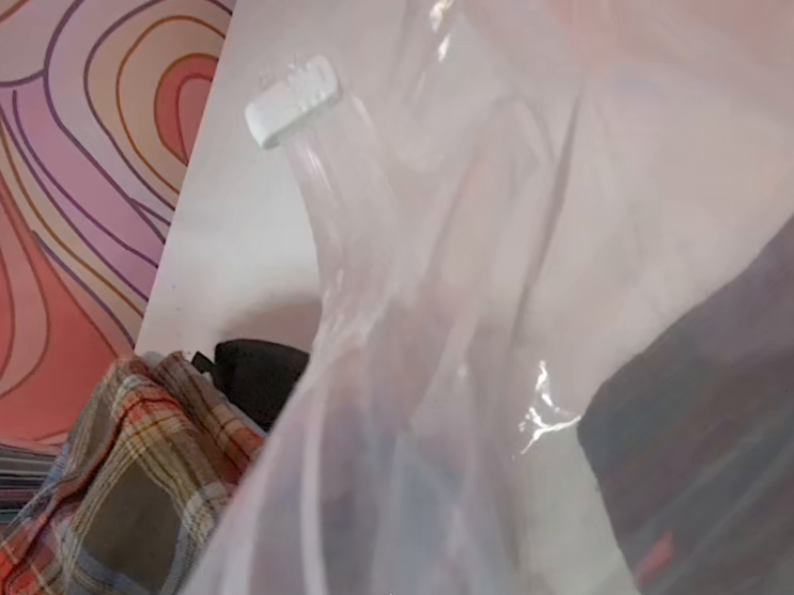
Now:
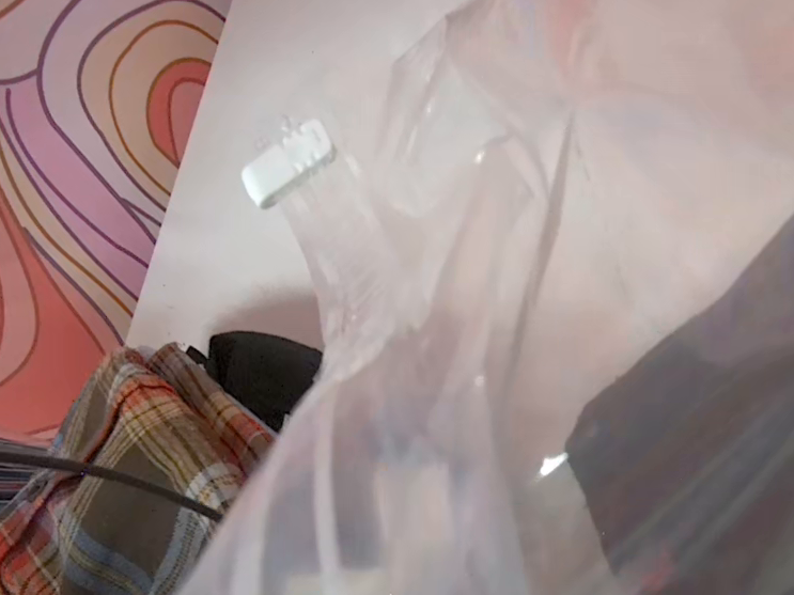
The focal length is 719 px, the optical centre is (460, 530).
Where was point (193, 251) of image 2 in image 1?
[202, 251]
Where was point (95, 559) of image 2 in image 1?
[97, 579]
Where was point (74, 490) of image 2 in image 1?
[77, 507]
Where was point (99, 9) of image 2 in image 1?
[105, 6]
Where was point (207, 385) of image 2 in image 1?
[211, 396]
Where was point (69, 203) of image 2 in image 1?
[78, 205]
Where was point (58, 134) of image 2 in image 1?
[65, 135]
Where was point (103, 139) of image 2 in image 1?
[111, 139]
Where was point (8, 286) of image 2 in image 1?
[18, 291]
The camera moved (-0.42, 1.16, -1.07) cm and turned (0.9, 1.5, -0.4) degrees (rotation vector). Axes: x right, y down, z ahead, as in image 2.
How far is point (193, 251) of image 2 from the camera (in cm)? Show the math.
Match in image 1: (202, 251)
Lens distortion: small, but non-square pixels can throw off triangulation
Depth by eye: about 58.4 cm
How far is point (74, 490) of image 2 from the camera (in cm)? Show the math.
Match in image 1: (77, 507)
Lens distortion: small
Corrected for the turn = (77, 507) rotated by (-0.9, -1.5, 0.4) degrees = (53, 515)
Shift in y = 515 - 490 = 25 px
Pixels from centre = 515 - 530 = -15 px
Depth = (focal length * move down - pixels from centre * move ahead) / shift = (719 * 1.16 - (-15) * (-1.07)) / 25 = (834.04 - 16.05) / 25 = 817.99 / 25 = 32.7 cm
